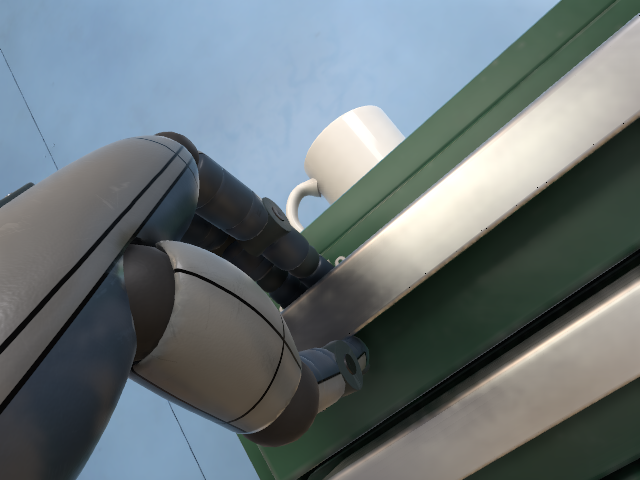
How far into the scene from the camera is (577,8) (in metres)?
0.183

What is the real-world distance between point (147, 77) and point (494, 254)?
0.712 metres

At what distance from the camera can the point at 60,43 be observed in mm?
836

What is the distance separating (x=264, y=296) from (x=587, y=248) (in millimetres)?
123

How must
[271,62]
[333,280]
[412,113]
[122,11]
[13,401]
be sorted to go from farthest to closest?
[122,11]
[271,62]
[412,113]
[333,280]
[13,401]

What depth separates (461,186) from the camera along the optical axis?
0.473ft

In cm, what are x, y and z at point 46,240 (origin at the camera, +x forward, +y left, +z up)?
(6.8, 4.2, 0.0)

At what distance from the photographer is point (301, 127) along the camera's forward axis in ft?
1.940

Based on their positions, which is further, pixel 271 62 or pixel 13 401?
pixel 271 62

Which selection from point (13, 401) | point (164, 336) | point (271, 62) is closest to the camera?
point (13, 401)

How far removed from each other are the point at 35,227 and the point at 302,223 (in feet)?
1.671

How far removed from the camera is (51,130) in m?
0.825

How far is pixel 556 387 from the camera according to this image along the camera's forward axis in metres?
0.146

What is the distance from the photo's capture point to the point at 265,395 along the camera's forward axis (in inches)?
3.71

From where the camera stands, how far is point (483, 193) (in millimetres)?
141

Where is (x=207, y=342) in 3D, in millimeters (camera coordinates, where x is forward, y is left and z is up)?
(82, 21, -19)

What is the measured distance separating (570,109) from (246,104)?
555mm

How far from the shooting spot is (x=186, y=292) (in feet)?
0.264

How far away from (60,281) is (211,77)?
66.5 centimetres

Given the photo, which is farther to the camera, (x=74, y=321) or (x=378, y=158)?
(x=378, y=158)

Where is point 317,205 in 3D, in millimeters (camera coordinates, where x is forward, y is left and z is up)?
(571, 3, 45)

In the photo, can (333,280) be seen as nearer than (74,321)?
No

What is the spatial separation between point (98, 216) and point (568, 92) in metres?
0.133
